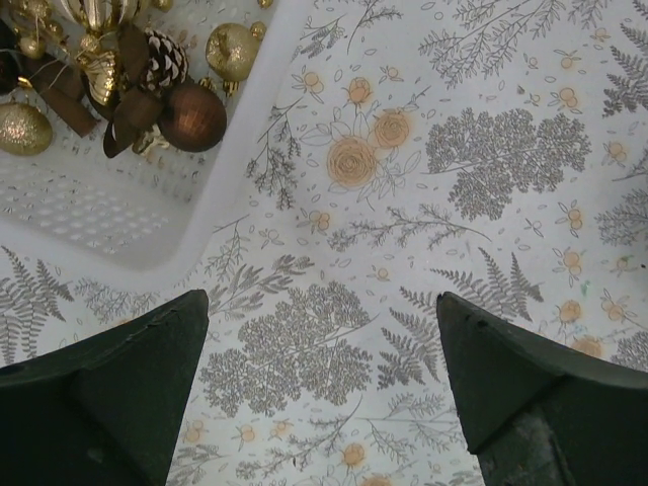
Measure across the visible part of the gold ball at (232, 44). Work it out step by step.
Physical span ≈ 3.7 cm
Edges: (220, 76), (241, 24)
Span in the image = √((241 − 220)² + (76 − 24)²) = 56 px
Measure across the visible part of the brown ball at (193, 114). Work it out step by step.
Physical span ≈ 4.5 cm
Edges: (177, 147), (206, 88)
Span in the image = √((206 − 177)² + (147 − 88)²) = 66 px
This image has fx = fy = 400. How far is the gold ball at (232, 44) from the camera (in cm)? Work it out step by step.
Depth = focal length × physical span / span in the image = 400 × 3.7 / 56 = 26.4 cm
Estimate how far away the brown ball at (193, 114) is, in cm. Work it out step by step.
Depth = focal length × physical span / span in the image = 400 × 4.5 / 66 = 27.3 cm
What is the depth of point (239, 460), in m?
0.34
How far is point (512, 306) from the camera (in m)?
0.33
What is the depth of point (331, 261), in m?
0.32
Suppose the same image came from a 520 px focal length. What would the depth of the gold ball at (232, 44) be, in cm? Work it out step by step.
Depth = focal length × physical span / span in the image = 520 × 3.7 / 56 = 34.4 cm
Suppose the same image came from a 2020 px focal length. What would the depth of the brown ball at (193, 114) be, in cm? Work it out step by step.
Depth = focal length × physical span / span in the image = 2020 × 4.5 / 66 = 137.7 cm
